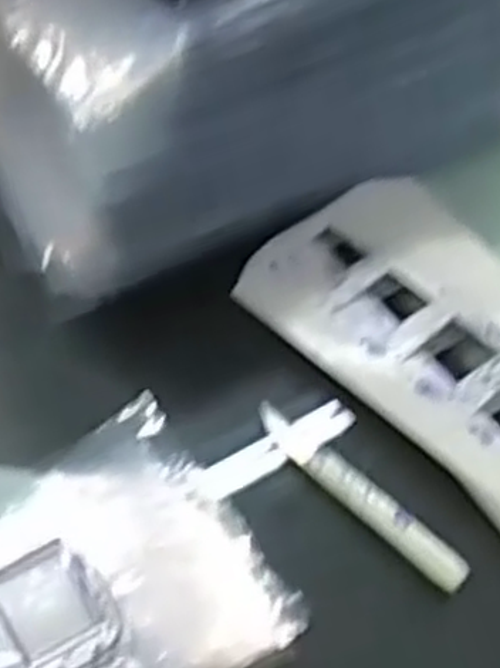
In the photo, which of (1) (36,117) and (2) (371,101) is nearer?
(1) (36,117)

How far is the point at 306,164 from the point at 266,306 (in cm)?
8.8

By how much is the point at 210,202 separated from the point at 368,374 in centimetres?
11.5

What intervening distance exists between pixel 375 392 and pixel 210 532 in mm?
105

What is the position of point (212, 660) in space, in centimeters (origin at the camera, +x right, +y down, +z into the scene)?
(-1.2, 10.7, 32.2)

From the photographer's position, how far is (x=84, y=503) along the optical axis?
0.347 m

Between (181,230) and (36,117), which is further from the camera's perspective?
(181,230)

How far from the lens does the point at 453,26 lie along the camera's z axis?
476 mm

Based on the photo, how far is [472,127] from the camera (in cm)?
54.6

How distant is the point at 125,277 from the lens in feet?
1.547

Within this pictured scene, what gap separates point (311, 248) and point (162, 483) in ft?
0.526

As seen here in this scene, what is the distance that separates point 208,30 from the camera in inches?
14.85

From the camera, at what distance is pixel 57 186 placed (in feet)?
1.371

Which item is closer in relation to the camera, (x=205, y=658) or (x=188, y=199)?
(x=205, y=658)

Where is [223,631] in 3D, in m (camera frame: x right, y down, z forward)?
(-0.009, 0.100, 0.329)

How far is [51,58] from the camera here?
0.389 metres

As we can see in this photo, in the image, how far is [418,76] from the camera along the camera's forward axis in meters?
0.493

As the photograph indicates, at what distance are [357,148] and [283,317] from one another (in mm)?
115

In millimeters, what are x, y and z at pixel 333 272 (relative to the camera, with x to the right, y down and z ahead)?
(38, -28, 467)

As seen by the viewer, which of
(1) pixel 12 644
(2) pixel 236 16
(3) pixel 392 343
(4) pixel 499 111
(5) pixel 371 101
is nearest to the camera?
(1) pixel 12 644

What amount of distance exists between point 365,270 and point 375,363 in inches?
2.06

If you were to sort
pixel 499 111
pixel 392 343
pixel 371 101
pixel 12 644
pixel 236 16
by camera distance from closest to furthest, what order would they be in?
pixel 12 644
pixel 236 16
pixel 392 343
pixel 371 101
pixel 499 111

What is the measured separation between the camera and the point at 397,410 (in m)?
0.415
